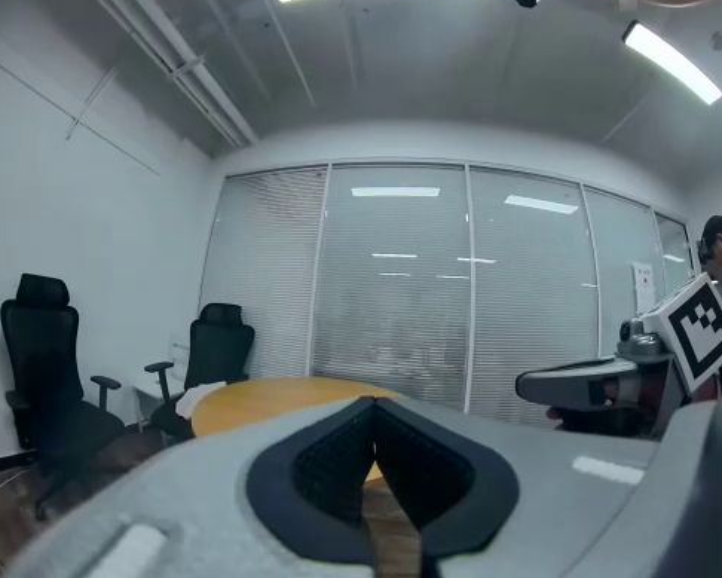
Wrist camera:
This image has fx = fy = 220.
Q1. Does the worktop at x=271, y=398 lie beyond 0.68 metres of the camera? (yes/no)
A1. yes

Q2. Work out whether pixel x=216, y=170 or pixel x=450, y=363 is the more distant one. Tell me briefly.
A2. Pixel x=216, y=170, I'd say.

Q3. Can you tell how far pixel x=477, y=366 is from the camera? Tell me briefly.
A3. About 1.39 metres from the camera.

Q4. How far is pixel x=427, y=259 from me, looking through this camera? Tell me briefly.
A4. Approximately 1.55 metres.

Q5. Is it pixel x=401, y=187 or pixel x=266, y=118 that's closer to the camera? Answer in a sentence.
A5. It's pixel x=401, y=187.

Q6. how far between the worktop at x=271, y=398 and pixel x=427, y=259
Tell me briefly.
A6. 1.30 metres

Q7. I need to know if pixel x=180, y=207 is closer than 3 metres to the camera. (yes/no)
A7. yes

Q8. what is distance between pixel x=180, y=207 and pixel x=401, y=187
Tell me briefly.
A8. Best guess: 2.01 metres.

